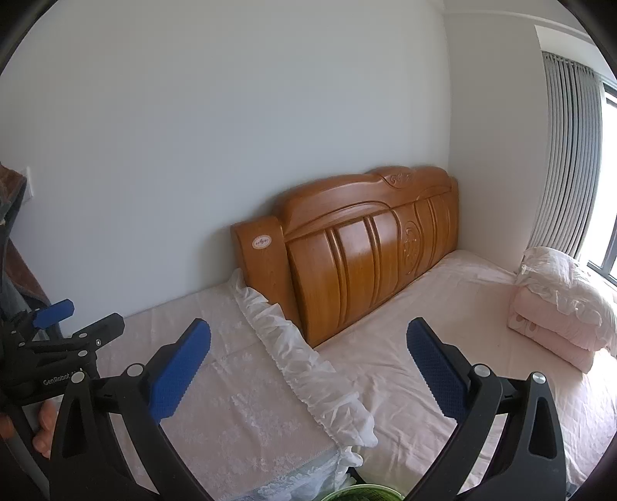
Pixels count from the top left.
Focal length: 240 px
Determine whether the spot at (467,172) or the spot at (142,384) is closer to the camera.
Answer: spot at (142,384)
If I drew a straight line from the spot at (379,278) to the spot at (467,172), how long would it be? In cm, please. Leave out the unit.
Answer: 107.6
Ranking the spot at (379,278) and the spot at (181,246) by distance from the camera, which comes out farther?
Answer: spot at (379,278)
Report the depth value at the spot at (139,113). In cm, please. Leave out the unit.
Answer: 41.9
